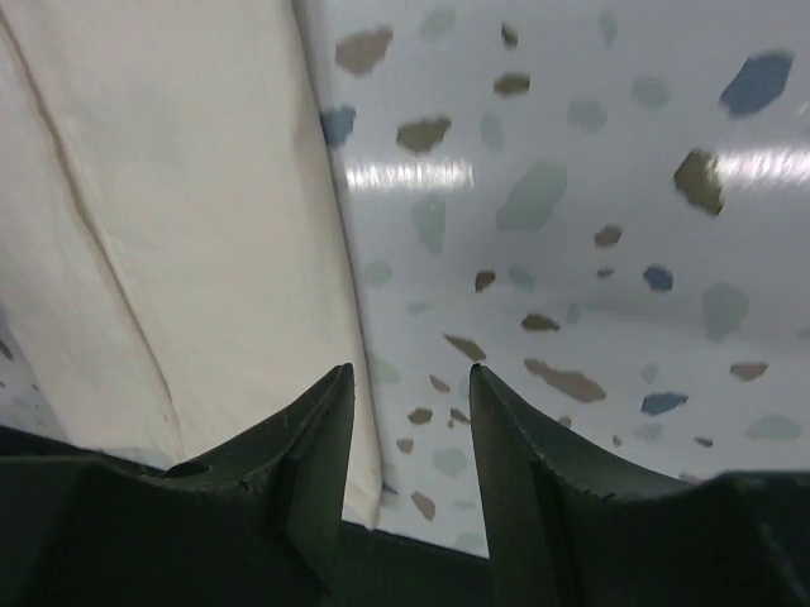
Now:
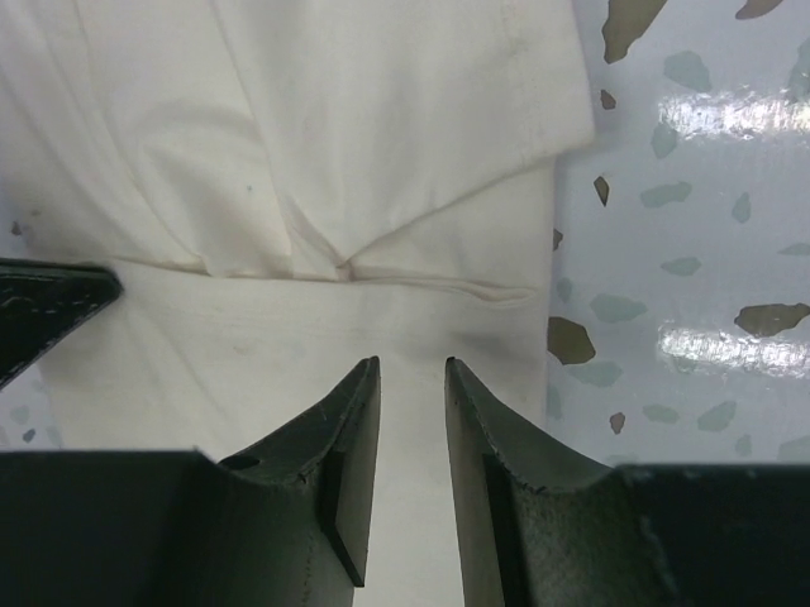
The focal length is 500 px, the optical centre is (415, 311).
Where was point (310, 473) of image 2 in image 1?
on the gripper
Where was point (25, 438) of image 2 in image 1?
out of view
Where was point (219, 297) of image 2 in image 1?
out of view
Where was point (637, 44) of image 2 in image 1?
out of view
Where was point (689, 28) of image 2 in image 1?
out of view
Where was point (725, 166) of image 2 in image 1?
out of view
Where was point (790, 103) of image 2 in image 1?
out of view
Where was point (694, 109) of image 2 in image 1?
out of view
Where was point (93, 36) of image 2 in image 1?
out of view
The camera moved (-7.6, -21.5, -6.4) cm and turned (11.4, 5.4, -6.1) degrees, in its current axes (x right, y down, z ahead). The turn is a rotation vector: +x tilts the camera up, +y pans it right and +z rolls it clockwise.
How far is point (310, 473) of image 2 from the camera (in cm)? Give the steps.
Same point in image 1: it moves with the camera, so can't triangulate
Estimated depth: about 6.5 cm
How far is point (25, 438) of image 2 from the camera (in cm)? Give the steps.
Same point in image 1: out of view, so can't triangulate
Estimated depth: about 30.7 cm
